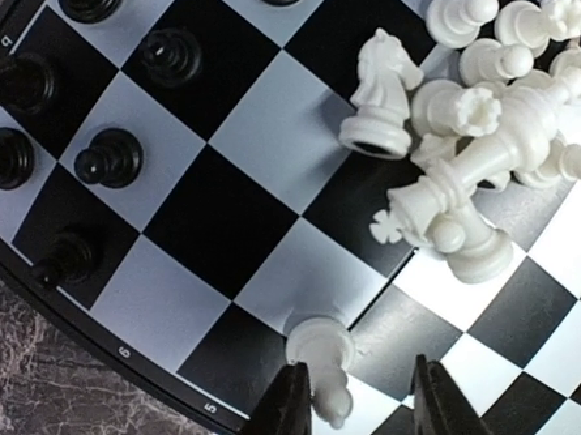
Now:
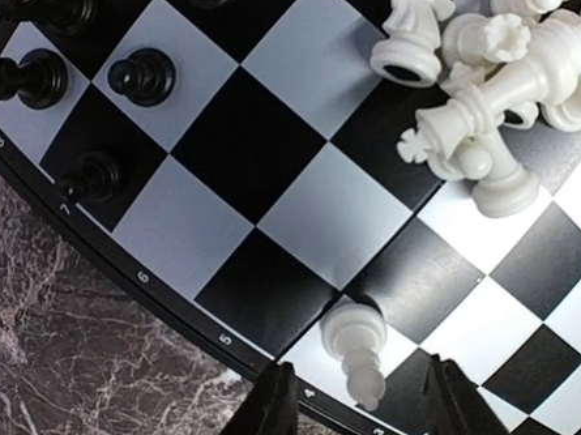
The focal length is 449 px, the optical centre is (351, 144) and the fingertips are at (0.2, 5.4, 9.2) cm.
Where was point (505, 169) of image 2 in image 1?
[479, 236]
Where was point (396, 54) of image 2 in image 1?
[365, 132]
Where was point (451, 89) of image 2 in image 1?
[422, 163]
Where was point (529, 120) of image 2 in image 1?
[501, 186]
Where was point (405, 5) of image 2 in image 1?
[372, 78]
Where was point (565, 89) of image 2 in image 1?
[537, 157]
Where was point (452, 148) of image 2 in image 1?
[425, 225]
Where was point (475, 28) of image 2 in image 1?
[445, 97]
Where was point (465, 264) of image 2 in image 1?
[443, 324]
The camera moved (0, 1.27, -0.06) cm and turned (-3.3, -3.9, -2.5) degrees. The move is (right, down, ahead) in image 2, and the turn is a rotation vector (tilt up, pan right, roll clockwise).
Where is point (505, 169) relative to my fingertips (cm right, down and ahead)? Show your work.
In image 1: (479, 236)
Lens distortion: too large to triangulate
Depth by eye ~ 11.1 cm
Right of the camera ~ 4.0 cm
Down from the camera ~ 0.6 cm
Offset = (right, down, depth) - fingertips = (4.0, 0.6, 11.1) - (0.2, 5.4, 9.2) = (3.8, -4.8, 1.9) cm
Between the fingers? no
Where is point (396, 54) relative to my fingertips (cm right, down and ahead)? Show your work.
In image 1: (365, 132)
Lens distortion: small
Corrected for the turn = (365, 132) rotated by (3.3, 3.9, 2.5) degrees = (397, 107)
Disparity in y = 107 - 54 = 53 px
Pixels from centre = 107 - 144 = -37 px
Depth = (focal length * move down - pixels from centre * move ahead) / disparity = (449 * 1.27 - (-37) * (-0.06)) / 53 = (570.23 - 2.22) / 53 = 568.01 / 53 = 10.7 cm
Right of the camera = (x - centre x) * depth / focal length = (396 - 351) * 10.7 / 449 = 1.1 cm
Down from the camera = (y - centre y) * depth / focal length = (54 - 144) * 10.7 / 449 = -2.1 cm
Offset = (right, down, depth) - fingertips = (1.1, -2.1, 10.7) - (0.2, 5.4, 9.2) = (0.9, -7.5, 1.5) cm
Between the fingers? no
